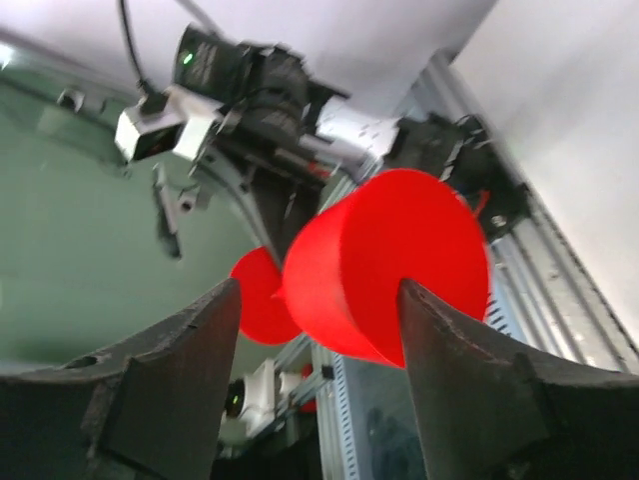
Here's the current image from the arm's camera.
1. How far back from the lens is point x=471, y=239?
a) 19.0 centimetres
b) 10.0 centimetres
a
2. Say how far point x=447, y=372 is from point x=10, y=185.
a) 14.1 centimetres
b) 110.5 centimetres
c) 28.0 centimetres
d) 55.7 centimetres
b
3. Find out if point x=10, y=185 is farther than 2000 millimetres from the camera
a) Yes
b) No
b
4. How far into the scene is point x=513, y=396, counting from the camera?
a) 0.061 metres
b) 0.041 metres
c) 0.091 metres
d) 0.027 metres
a
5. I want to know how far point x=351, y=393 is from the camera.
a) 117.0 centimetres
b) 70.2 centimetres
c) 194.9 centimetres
b
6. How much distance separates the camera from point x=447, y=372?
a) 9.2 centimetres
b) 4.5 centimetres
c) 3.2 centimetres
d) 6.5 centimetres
a
